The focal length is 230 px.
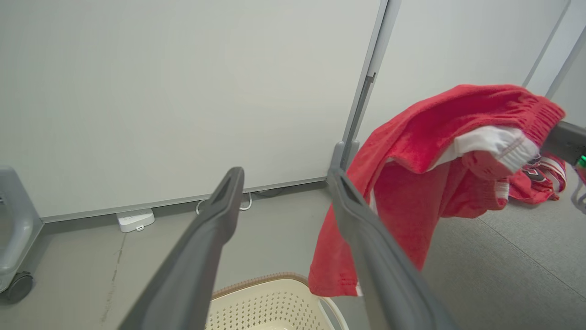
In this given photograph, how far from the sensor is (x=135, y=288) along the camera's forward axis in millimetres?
520

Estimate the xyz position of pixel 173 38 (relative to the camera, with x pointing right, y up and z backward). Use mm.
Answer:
(-268, 267, -492)

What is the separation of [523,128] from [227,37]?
57.3 centimetres

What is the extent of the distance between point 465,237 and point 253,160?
58.1 centimetres

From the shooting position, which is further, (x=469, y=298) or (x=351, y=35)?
(x=351, y=35)

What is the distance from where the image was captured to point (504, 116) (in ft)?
0.453

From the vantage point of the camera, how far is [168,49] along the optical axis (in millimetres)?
498

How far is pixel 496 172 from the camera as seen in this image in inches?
5.39

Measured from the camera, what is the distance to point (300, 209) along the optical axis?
855 mm

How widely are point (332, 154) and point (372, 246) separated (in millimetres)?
832

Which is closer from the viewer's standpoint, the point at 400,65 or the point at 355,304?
the point at 355,304

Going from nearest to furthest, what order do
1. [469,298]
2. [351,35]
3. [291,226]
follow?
1. [469,298]
2. [351,35]
3. [291,226]

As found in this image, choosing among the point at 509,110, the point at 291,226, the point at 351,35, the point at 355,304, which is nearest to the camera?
the point at 509,110

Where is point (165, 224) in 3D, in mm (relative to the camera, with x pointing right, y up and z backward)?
(-405, -212, -698)

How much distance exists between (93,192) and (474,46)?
1.414 m

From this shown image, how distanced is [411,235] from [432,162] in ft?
0.320

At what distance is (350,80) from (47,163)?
857 millimetres

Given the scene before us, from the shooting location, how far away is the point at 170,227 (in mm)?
692

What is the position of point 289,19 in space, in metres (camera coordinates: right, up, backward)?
(-0.011, 0.355, -0.574)

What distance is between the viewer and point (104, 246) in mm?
598

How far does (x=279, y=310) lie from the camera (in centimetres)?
47.6

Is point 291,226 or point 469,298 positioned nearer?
point 469,298

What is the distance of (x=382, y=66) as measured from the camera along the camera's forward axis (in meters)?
0.768
